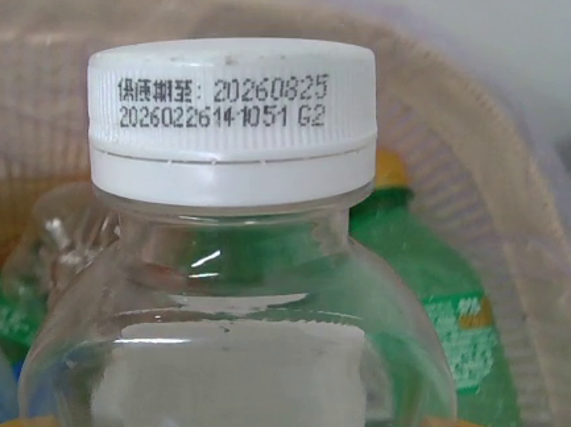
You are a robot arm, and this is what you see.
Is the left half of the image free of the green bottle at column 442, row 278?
Yes

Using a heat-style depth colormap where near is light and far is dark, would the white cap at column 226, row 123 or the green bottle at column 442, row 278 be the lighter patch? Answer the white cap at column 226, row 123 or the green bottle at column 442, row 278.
The white cap

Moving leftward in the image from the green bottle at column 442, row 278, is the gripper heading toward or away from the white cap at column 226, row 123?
Toward

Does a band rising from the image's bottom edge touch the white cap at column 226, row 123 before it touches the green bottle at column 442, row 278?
No

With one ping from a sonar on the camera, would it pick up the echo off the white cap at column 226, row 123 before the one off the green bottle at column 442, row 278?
Yes

